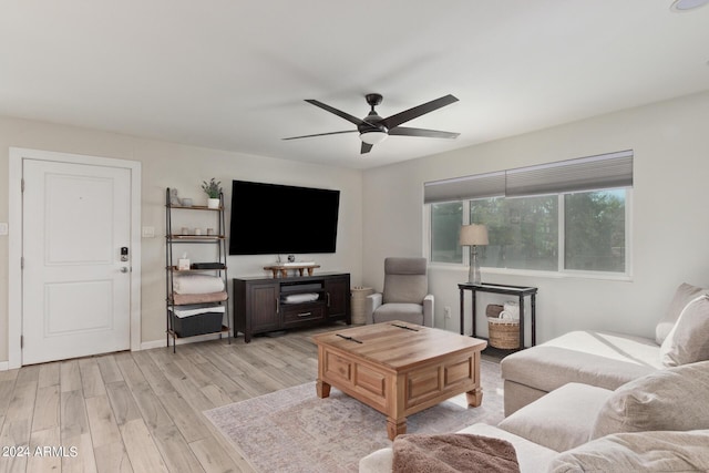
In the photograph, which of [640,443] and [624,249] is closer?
[640,443]

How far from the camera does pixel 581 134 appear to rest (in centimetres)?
371

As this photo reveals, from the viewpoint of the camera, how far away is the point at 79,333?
4.00 m

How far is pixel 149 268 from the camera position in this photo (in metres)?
4.37

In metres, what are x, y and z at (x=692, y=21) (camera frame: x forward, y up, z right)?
(2.05, 1.15, 1.81)

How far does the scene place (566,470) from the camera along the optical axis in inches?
28.3

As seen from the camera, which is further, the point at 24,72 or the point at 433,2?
the point at 24,72

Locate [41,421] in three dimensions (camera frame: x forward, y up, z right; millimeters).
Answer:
(2582, -1246, -2107)

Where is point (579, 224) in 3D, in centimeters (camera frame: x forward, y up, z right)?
(388, 12, 228)

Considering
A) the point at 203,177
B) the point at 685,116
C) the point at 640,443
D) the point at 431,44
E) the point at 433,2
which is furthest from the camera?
the point at 203,177

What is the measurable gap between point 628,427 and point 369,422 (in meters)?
1.86

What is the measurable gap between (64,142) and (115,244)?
1.13 m

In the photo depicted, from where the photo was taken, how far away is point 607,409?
110cm

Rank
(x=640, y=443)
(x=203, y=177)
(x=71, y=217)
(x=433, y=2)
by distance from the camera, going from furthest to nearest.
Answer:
1. (x=203, y=177)
2. (x=71, y=217)
3. (x=433, y=2)
4. (x=640, y=443)

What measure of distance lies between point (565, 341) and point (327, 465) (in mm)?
2017

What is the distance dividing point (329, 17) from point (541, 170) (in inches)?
117

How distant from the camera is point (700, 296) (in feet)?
7.94

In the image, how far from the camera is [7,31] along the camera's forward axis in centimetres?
217

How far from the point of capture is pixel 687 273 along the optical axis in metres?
3.08

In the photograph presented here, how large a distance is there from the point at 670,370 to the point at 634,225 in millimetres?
2778

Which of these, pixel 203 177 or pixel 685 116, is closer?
pixel 685 116

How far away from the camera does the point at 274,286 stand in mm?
4820

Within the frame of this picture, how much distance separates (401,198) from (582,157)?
2423mm
